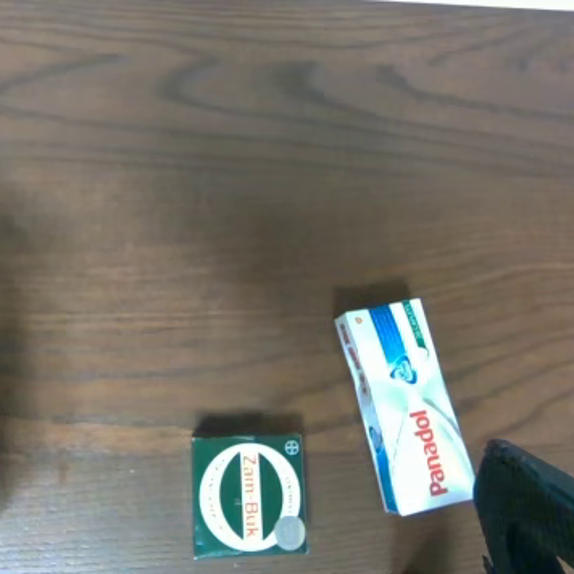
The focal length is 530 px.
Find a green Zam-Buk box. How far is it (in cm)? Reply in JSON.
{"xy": [247, 466], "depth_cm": 29.0}
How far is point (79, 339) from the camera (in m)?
0.327
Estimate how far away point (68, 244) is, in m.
0.343
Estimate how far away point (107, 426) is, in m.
0.314
